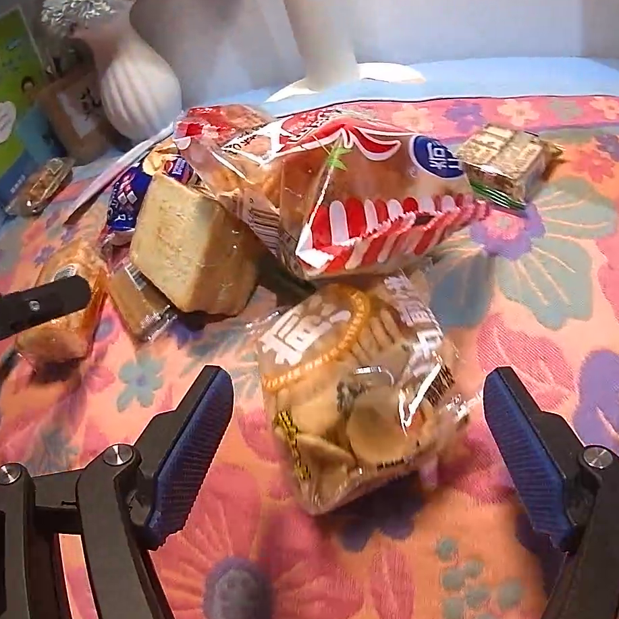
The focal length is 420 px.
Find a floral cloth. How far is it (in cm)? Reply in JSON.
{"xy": [425, 584], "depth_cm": 10.5}
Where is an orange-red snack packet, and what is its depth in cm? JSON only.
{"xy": [339, 190], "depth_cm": 12.2}
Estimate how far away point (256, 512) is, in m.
0.135
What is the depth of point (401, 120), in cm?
27.5
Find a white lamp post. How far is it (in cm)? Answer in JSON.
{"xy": [324, 44], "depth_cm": 32.9}
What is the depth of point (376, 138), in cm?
13.7
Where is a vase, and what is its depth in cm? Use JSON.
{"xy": [137, 81], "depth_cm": 37.0}
